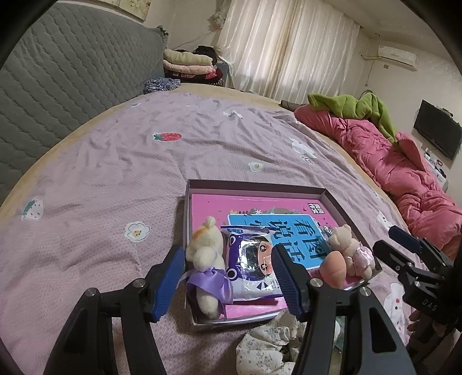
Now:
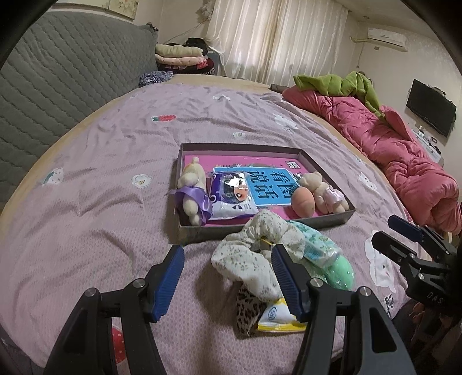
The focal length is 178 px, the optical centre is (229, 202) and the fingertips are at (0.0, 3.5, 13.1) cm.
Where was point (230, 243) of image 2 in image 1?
[258, 345]
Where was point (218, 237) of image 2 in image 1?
[239, 326]
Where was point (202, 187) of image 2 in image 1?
[221, 265]
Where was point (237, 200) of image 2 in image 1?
[262, 273]
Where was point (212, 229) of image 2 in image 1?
[234, 323]
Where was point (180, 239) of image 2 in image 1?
[192, 329]
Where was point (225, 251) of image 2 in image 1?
[254, 358]
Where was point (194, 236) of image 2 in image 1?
[210, 328]
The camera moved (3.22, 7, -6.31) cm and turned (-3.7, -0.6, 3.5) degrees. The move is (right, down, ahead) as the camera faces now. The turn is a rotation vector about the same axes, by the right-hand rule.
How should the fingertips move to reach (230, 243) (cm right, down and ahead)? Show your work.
Same point in image 1: (258, 345)
Lens distortion: too large to triangulate
Estimated depth ≈ 18.7 cm
Right of the camera ≈ 0.1 cm
Down from the camera ≈ 4.5 cm
From the fingertips = (right, down, depth) − fingertips = (0.1, 4.5, 18.7) − (0.0, 3.5, 13.1) = (0.1, 1.0, 5.6) cm
Would closing now pinch that exact spot? no
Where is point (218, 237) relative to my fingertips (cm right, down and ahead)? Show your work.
Same point in image 1: (239, 326)
Lens distortion: too large to triangulate
Estimated depth ≈ 21.5 cm
Right of the camera ≈ -1.3 cm
Down from the camera ≈ 4.4 cm
From the fingertips = (right, down, depth) − fingertips = (-1.3, 4.4, 21.5) − (0.0, 3.5, 13.1) = (-1.3, 0.9, 8.4) cm
Would closing now pinch that exact spot? no
